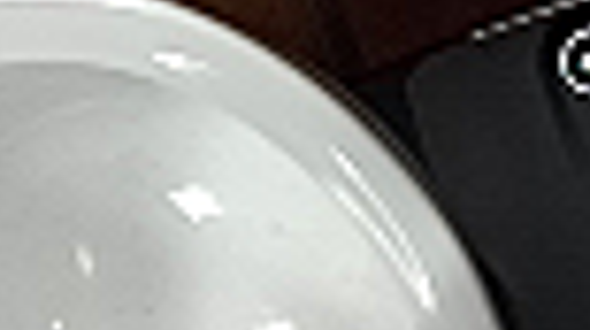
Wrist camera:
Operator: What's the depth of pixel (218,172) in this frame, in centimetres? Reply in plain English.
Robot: The range from the camera to pixel (218,172) is 15.1 centimetres.
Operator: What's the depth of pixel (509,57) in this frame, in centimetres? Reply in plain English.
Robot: The range from the camera to pixel (509,57) is 54.1 centimetres.
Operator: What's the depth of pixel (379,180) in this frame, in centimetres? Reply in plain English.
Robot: The range from the camera to pixel (379,180) is 11.7 centimetres.
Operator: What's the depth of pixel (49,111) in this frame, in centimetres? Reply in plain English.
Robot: The range from the camera to pixel (49,111) is 15.0 centimetres.
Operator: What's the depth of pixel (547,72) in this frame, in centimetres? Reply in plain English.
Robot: The range from the camera to pixel (547,72) is 52.3 centimetres.
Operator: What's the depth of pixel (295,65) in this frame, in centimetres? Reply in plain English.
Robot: The range from the camera to pixel (295,65) is 11.9 centimetres.
